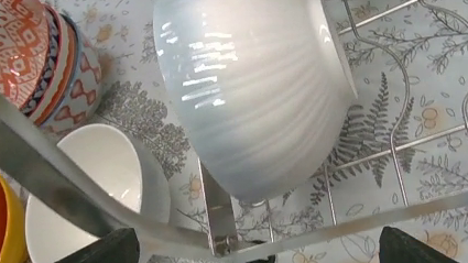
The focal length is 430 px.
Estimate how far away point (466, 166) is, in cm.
25.3
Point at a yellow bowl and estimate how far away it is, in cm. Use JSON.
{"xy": [12, 255], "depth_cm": 36.7}
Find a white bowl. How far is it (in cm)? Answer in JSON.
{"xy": [254, 67], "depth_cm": 16.8}
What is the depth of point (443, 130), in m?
0.26
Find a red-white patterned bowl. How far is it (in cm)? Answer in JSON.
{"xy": [4, 43], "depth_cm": 39.4}
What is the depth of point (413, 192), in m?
0.26
